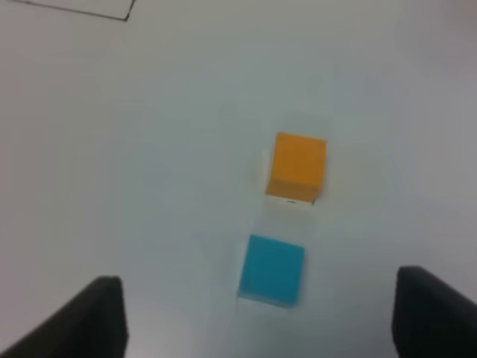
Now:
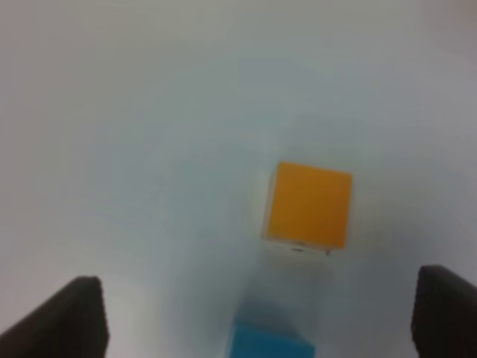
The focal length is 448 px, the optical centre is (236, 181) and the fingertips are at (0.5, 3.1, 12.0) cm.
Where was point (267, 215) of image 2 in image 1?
[269, 170]
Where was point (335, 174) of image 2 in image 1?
[315, 139]
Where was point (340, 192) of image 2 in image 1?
[318, 151]
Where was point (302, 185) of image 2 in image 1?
[293, 146]
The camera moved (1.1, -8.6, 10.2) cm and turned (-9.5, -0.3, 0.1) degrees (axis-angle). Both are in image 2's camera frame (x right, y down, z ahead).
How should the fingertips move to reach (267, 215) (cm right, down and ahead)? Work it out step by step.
Same point in image 1: (269, 170)
Lens distortion: small
With the camera's turn undone = (269, 170) rotated by (9.5, 0.3, -0.1) degrees = (272, 95)
Shift in y = 95 - 215 = -120 px
Pixels from centre = 95 - 181 = -86 px
Depth = (focal length × move down - pixels from centre × move ahead) / shift = (448 × (-8.6) - (-86) × 10.2) / (-120) = (-3852.8 - (-877.2)) / (-120) = -2975.6 / (-120) = 24.8 cm
Right of the camera = (x - centre x) × depth / focal length = (267 - 236) × 24.8 / 448 = 1.7 cm
Down from the camera = (y - centre y) × depth / focal length = (215 - 181) × 24.8 / 448 = 1.9 cm
From the fingertips = (right, down, depth) - fingertips = (1.7, 1.9, 24.8) - (0.5, 3.1, 12.0) = (1.2, -1.2, 12.8) cm
Between the fingers? no
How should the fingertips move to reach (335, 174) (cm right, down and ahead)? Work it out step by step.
Same point in image 1: (315, 139)
Lens distortion: small
With the camera's turn undone = (315, 139) rotated by (9.5, 0.3, -0.1) degrees = (320, 62)
Shift in y = 62 - 174 = -112 px
Pixels from centre = 62 - 181 = -119 px
Depth = (focal length × move down - pixels from centre × move ahead) / shift = (448 × (-8.6) - (-119) × 10.2) / (-112) = (-3852.8 - (-1213.8)) / (-112) = -2639 / (-112) = 23.6 cm
Right of the camera = (x - centre x) × depth / focal length = (335 - 236) × 23.6 / 448 = 5.2 cm
Down from the camera = (y - centre y) × depth / focal length = (174 - 181) × 23.6 / 448 = -0.4 cm
From the fingertips = (right, down, depth) - fingertips = (5.2, -0.4, 23.6) - (0.5, 3.1, 12.0) = (4.7, -3.5, 11.6) cm
Between the fingers? no
